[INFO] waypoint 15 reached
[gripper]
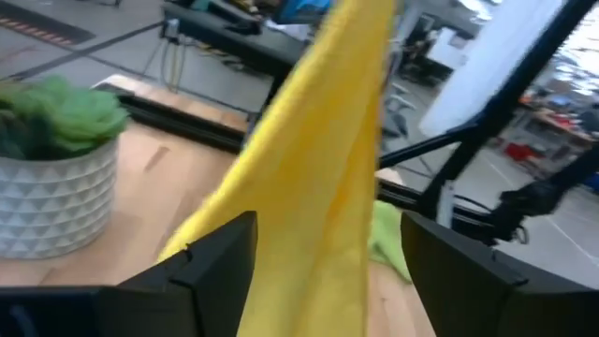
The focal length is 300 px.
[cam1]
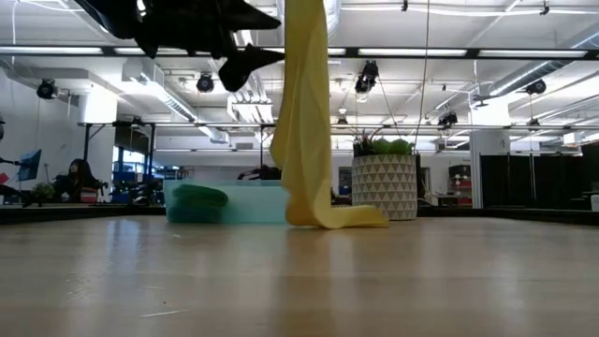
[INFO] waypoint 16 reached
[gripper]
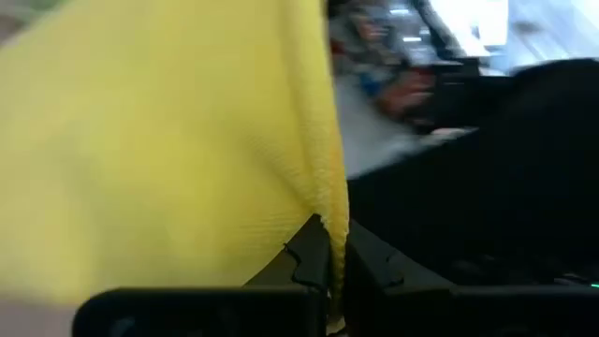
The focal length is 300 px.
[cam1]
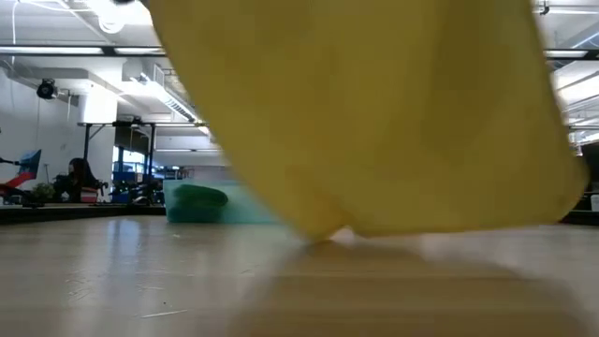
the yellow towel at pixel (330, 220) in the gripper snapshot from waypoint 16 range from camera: 9.6 cm
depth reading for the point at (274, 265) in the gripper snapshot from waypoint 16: 6.6 cm
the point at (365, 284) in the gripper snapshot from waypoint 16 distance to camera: 6.6 cm
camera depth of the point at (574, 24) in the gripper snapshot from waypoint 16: 183.0 cm
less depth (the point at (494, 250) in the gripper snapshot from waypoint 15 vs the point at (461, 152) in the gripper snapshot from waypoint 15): the point at (494, 250) in the gripper snapshot from waypoint 15
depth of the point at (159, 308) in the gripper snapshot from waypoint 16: 3.5 cm
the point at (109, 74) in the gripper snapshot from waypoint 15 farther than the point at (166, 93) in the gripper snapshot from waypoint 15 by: 174.0 cm
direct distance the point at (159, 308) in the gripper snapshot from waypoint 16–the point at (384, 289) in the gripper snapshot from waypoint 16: 3.9 cm
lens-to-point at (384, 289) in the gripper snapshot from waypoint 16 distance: 5.7 cm
